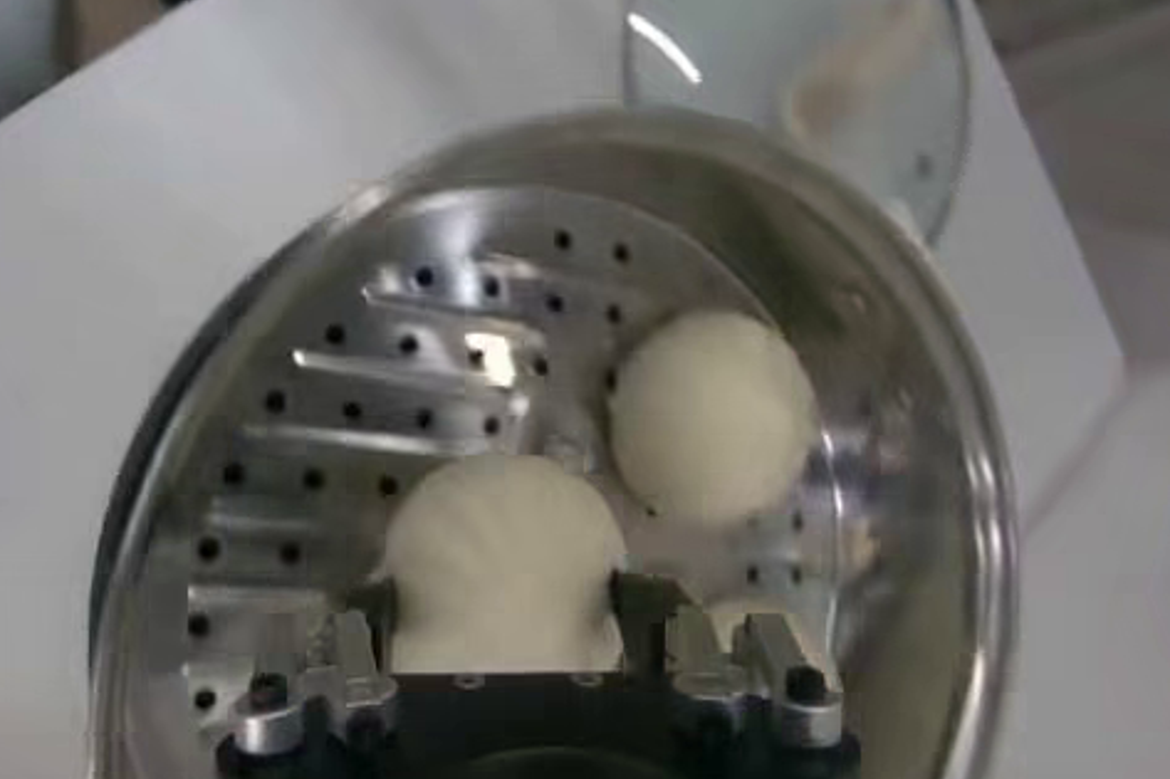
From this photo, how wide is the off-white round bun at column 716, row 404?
approximately 2.8 inches
